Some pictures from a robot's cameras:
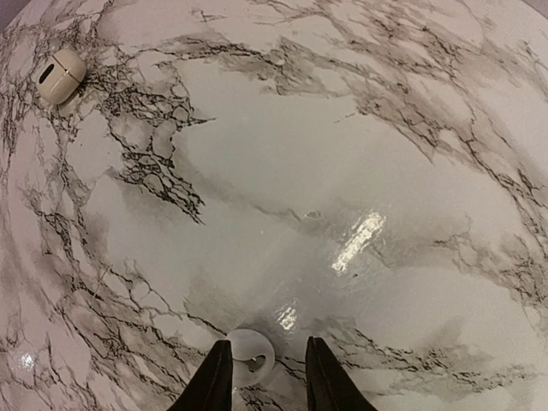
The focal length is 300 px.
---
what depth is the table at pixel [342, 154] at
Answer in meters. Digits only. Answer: 0.140
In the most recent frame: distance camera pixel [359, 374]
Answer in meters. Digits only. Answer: 0.112
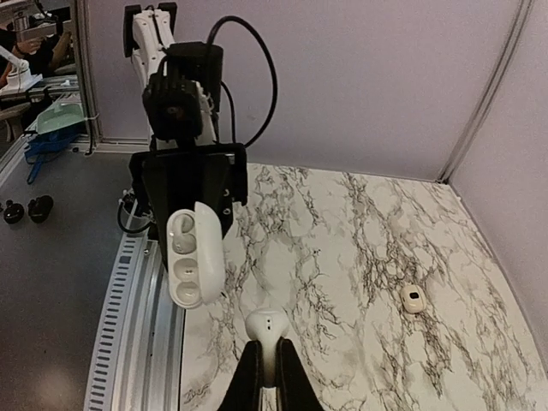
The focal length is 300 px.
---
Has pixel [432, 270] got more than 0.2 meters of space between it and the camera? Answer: Yes
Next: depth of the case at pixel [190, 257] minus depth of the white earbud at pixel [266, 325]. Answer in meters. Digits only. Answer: 0.088
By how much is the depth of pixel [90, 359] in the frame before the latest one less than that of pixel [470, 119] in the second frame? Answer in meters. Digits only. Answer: 0.563
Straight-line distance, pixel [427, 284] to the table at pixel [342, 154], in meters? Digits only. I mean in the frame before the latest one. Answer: 0.074
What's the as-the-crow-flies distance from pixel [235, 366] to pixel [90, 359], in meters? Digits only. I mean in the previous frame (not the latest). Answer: 0.091
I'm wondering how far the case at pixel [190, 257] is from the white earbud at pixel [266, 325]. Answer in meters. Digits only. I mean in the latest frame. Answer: 0.101
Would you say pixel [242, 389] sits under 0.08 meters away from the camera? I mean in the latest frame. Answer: Yes
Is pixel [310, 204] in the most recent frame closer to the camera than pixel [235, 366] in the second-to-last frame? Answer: No
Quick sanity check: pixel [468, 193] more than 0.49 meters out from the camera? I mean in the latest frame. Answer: Yes
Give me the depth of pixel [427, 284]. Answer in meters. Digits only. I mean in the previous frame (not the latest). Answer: 0.117
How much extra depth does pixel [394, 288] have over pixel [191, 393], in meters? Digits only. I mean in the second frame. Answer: 0.168
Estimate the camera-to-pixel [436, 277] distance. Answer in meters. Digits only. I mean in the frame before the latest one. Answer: 0.117
